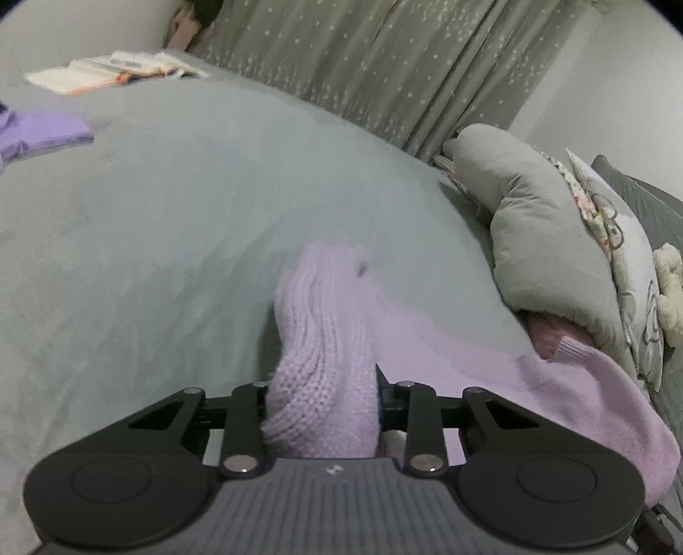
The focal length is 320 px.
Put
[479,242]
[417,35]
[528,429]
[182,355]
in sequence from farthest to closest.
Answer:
[417,35], [479,242], [182,355], [528,429]

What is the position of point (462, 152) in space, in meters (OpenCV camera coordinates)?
(0.418, -0.464, 0.902)

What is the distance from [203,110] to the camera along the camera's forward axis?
599 millimetres

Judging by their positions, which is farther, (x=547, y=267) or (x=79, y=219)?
(x=547, y=267)

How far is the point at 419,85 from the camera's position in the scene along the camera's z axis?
5.932 ft

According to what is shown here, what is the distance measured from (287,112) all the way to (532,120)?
2140 mm

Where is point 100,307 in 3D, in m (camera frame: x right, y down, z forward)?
(-0.177, 0.010, 0.193)

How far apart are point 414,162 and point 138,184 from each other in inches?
43.32

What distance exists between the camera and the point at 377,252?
1.472ft

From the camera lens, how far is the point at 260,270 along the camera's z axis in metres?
0.308

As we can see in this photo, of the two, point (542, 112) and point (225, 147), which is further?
point (542, 112)

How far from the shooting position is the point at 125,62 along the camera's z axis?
0.648 metres

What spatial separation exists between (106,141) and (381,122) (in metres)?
2.059

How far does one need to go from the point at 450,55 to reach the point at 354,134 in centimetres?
141.9

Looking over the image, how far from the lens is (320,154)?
0.676 meters

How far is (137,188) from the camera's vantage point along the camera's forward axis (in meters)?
0.307

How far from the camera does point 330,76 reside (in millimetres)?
1837

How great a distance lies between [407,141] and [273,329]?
2243 millimetres

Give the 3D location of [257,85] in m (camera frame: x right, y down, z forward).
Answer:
(-0.316, -0.852, 1.061)

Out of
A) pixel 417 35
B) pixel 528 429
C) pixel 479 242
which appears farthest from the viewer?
pixel 417 35

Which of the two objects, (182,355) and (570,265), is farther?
(570,265)

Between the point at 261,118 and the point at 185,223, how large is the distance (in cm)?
56.1

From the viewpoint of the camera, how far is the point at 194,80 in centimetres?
80.0
